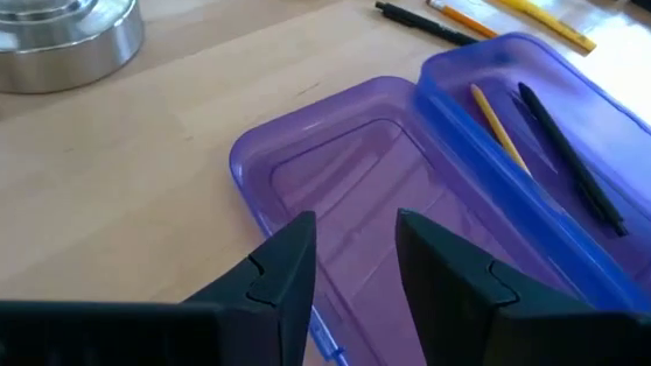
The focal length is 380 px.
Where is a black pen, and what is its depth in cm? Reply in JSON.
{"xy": [592, 192], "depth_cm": 27.0}
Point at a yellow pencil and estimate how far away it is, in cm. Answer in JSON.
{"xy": [498, 128], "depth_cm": 29.3}
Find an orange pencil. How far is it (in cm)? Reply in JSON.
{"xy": [434, 2], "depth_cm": 39.5}
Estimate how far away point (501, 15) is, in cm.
42.0
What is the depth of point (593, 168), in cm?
29.7
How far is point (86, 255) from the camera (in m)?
0.184
